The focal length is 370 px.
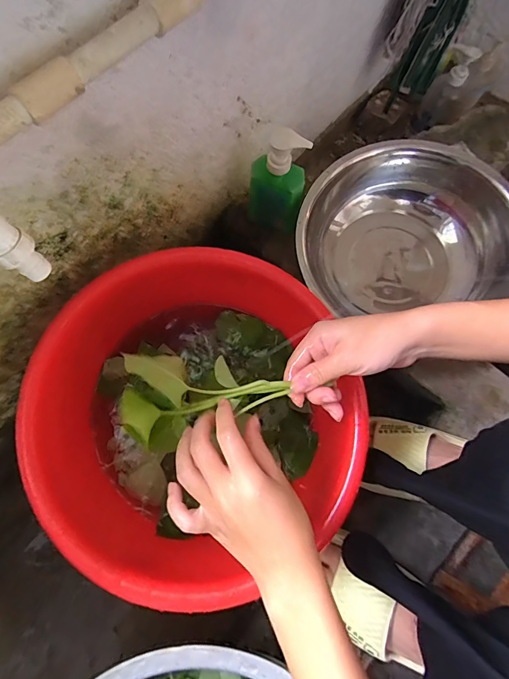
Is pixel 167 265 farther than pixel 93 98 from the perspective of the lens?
Yes

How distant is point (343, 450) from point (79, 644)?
1.777ft

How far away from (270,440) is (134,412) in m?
0.258

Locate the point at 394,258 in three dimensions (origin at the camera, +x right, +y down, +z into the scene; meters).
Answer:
(0.253, -0.151, 0.679)

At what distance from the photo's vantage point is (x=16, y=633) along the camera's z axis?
0.652m

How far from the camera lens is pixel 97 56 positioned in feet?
0.755

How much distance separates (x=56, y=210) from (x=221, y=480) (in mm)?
302

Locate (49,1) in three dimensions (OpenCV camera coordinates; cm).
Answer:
(-13.8, -22.8, 21.0)

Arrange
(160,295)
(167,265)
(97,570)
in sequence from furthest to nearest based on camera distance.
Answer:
(160,295) → (167,265) → (97,570)

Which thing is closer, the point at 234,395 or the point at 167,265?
the point at 234,395

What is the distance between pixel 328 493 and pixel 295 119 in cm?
60.0

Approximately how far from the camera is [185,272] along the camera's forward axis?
44.3 centimetres

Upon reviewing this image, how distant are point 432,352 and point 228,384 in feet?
0.559

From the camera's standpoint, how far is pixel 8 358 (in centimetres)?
46.9

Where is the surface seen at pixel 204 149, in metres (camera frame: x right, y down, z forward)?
(-0.070, -0.265, 0.478)

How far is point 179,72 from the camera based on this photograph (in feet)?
1.115

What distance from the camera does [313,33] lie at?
1.585ft

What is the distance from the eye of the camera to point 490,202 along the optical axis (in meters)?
0.578

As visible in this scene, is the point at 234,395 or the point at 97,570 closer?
the point at 234,395

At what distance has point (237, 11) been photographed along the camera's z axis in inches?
12.48

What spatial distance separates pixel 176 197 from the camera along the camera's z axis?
509mm

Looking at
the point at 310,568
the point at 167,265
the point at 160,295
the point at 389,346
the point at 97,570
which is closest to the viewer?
the point at 310,568

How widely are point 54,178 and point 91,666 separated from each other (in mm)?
714
